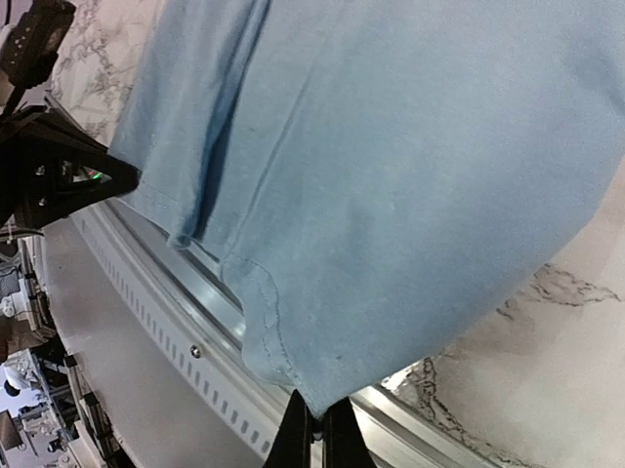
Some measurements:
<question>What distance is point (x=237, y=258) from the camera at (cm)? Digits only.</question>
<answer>16.6</answer>
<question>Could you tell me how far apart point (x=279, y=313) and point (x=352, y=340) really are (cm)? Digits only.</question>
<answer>3.6</answer>
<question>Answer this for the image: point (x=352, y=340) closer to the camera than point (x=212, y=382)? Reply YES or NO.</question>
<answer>YES</answer>
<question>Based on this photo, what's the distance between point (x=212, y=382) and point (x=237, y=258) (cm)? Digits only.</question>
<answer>11.6</answer>
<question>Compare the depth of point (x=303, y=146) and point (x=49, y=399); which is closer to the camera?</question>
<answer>point (x=303, y=146)</answer>
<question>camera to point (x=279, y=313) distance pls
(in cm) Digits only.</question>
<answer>14.1</answer>
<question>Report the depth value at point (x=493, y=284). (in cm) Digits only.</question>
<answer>9.9</answer>
